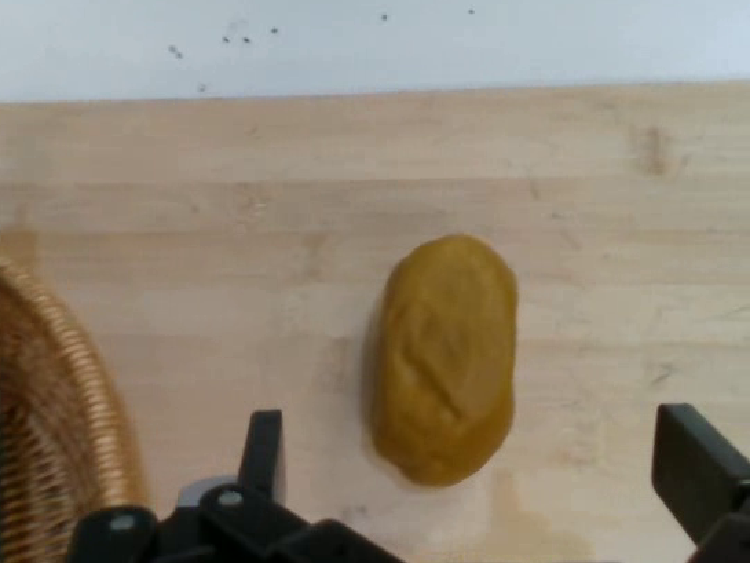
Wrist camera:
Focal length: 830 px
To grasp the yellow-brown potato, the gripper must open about 5 cm.
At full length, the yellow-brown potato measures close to 9 cm.
